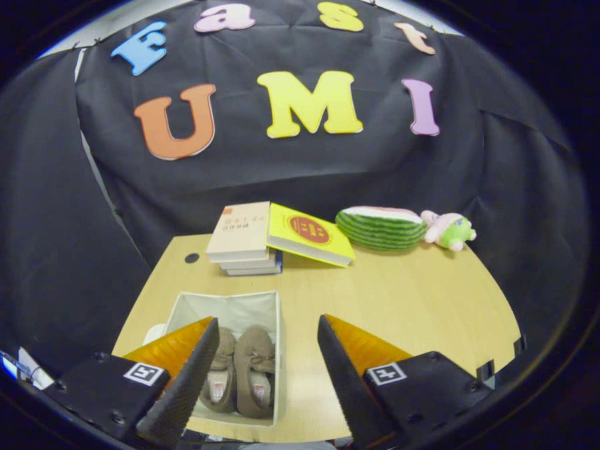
From this vantage point, how far off is the wooden table at x=408, y=304? Reply in plain English. -> As far as I can tell, the wooden table at x=408, y=304 is 18.9 inches from the camera.
What's the distance to the watermelon-slice plush at x=380, y=228 from the camera position? Reply in plain English. -> The range from the camera to the watermelon-slice plush at x=380, y=228 is 24.1 inches.
Pick the farther one: point x=445, y=180 or the yellow book at x=308, y=234. Reply in plain English. -> Looking at point x=445, y=180 and the yellow book at x=308, y=234, the one further back is point x=445, y=180.
